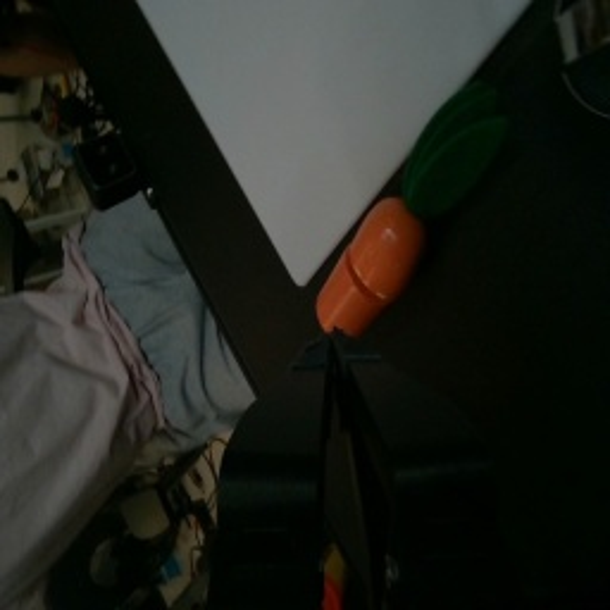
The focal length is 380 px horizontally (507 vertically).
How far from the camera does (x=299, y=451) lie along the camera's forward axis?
0.074 metres

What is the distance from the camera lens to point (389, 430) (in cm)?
7.9

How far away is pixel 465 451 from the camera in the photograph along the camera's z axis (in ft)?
0.236

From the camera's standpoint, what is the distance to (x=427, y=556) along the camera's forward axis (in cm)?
6.6

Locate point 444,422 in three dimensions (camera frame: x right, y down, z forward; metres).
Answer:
(0.029, 0.019, 0.080)

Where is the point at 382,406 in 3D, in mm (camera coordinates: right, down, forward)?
(18, 18, 88)

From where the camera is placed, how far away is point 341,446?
29.6 centimetres

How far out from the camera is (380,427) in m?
0.080

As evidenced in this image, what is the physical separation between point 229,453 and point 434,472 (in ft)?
0.130

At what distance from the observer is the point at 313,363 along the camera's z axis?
0.114 m

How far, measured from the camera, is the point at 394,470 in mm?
71

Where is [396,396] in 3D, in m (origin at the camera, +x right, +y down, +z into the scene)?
(0.022, 0.017, 0.092)

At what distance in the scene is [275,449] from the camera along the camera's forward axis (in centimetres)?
7.4
